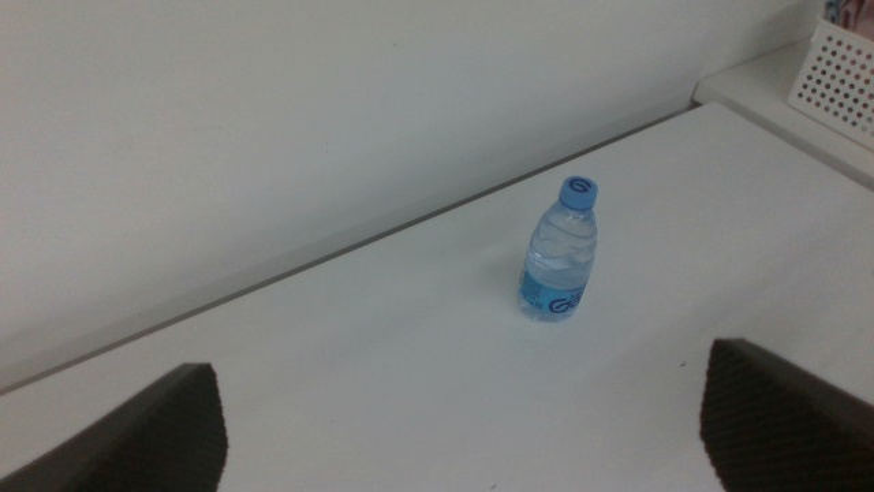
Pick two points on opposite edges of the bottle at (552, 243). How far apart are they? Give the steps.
Actual size ≈ 6.2 cm
Edges: (529, 238), (594, 254)
Size in the image = √((594 − 529)² + (254 − 238)²) = 67 px
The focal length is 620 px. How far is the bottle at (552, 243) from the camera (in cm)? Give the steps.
Distance from the camera = focal length × actual size ÷ size in the image = 620 × 6.2 ÷ 67 = 57.4 cm
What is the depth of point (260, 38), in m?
0.533
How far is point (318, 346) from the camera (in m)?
0.602
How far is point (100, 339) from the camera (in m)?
0.639
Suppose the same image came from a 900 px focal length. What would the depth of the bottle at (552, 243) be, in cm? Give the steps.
Distance from the camera = focal length × actual size ÷ size in the image = 900 × 6.2 ÷ 67 = 83.3 cm
